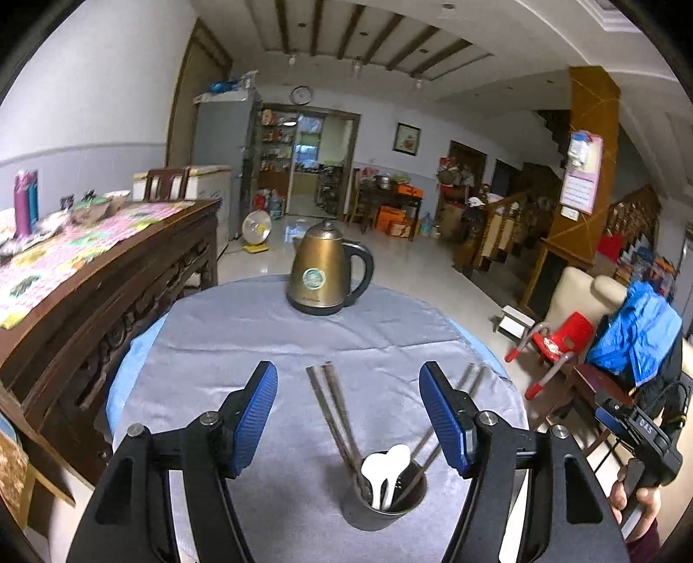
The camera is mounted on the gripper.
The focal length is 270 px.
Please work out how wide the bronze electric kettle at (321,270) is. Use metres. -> 0.203 metres
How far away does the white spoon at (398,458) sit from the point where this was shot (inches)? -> 9.5 inches
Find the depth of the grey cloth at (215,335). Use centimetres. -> 53.0 centimetres
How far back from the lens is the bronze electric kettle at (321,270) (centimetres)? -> 63.8 centimetres
